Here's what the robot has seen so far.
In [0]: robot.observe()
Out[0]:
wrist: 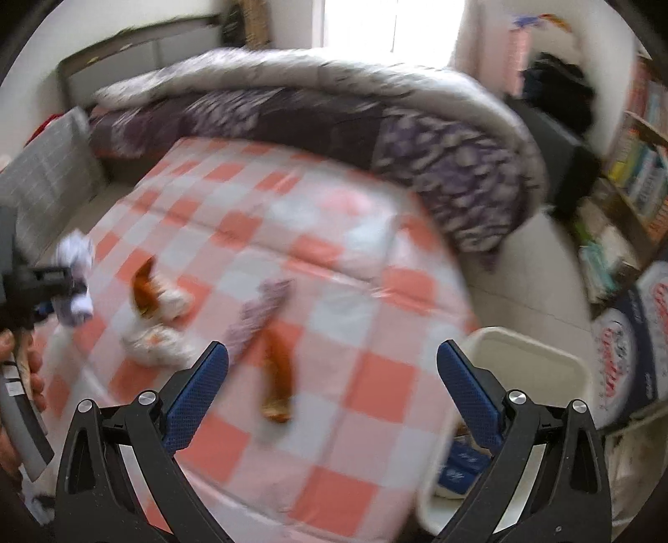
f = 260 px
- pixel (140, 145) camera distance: 601 millimetres
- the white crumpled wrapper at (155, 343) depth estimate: 188 millimetres
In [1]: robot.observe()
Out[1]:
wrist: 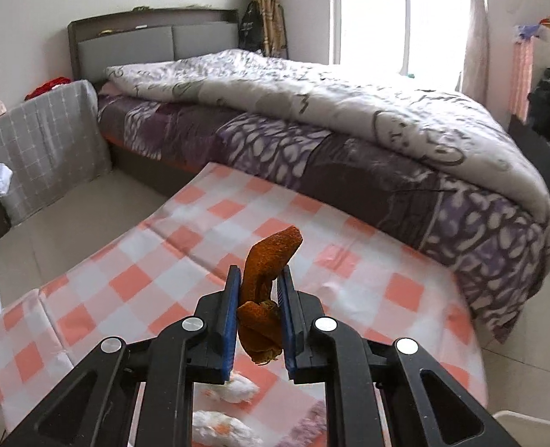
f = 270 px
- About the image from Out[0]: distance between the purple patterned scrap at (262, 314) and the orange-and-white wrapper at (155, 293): 113 millimetres
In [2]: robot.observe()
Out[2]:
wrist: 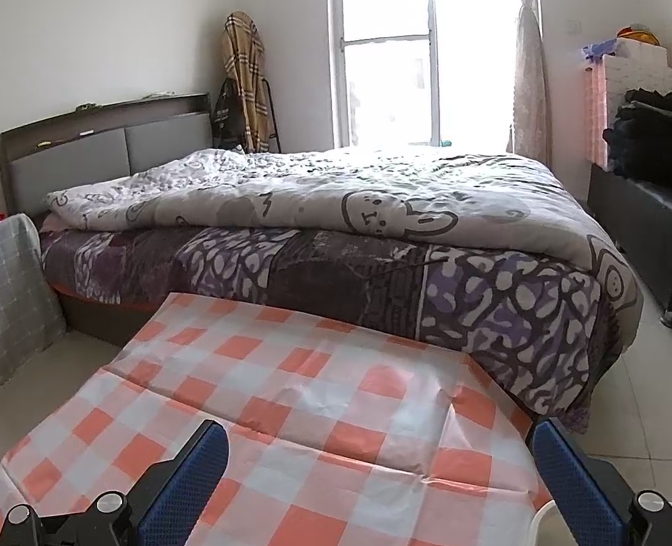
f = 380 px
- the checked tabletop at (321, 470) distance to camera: 324 millimetres
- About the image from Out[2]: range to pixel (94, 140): 1573 millimetres
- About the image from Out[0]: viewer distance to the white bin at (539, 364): 228 millimetres
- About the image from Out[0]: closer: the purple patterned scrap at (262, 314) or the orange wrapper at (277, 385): The orange wrapper
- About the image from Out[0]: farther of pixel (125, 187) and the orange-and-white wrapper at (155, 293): Pixel (125, 187)
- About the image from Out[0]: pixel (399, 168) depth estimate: 412 millimetres
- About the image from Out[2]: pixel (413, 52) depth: 2260 millimetres
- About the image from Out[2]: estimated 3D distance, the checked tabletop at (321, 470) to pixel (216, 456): 262 millimetres
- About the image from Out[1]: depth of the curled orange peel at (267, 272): 103 millimetres
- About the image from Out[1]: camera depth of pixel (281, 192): 529 millimetres
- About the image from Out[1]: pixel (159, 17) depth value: 1323 millimetres
